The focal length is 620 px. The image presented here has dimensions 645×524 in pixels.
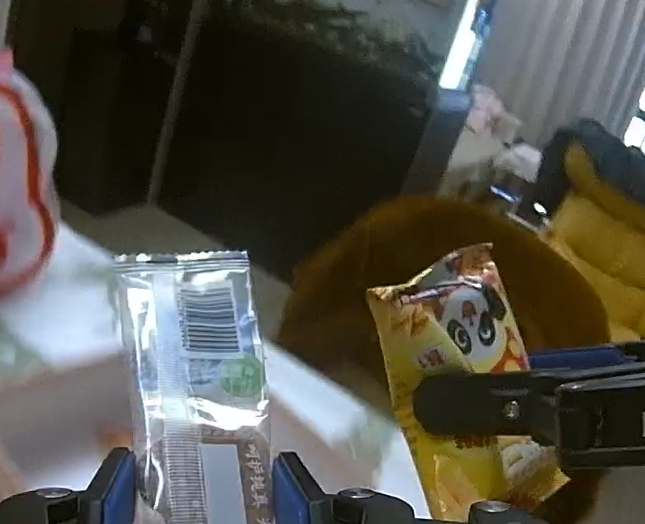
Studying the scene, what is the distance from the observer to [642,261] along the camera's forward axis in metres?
2.104

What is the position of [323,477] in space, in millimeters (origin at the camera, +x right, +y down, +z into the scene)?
(4, 145, 402)

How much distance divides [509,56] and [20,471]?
4.509 m

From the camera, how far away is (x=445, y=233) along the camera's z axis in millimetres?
839

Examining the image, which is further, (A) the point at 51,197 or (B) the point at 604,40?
(B) the point at 604,40

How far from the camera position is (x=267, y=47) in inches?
84.50

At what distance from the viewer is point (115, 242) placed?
226.4cm

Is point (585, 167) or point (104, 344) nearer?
point (104, 344)

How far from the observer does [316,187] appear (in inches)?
86.66

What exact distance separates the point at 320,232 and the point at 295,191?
0.573 ft

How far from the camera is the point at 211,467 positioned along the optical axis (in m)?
0.140

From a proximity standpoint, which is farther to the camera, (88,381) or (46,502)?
(88,381)

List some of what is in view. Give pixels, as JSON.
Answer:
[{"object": "panda snack bag", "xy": [454, 351]}, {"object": "clear-wrapped snack bar", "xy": [198, 367]}, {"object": "open pink box", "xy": [0, 441]}]

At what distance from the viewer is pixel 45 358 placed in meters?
0.459

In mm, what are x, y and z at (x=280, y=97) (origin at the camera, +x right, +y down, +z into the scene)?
(-137, -592, 2177)

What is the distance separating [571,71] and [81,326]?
4.347m

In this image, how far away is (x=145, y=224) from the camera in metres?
2.460

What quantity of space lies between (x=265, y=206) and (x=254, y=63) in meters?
0.542
